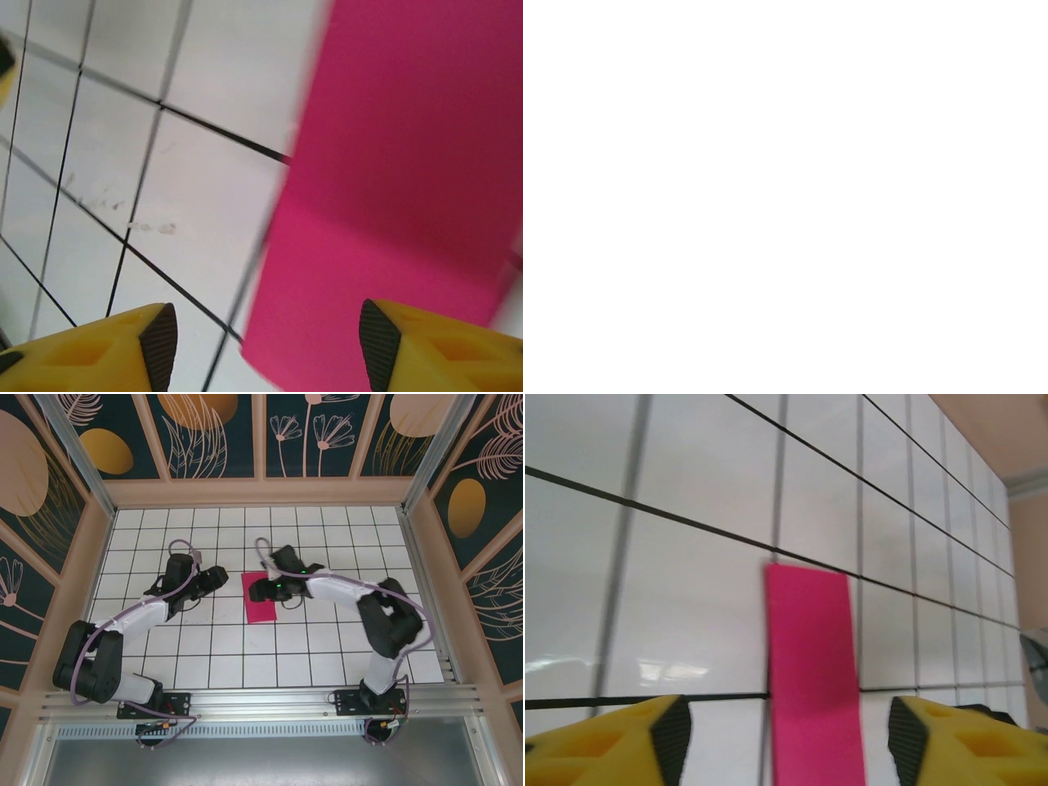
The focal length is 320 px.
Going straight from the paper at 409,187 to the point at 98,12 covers 24.4 cm.
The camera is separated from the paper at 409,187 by 12.8 cm.
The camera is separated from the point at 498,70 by 11.0 cm.
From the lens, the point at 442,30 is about 11.9 cm away.
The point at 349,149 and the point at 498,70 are 5.8 cm apart.
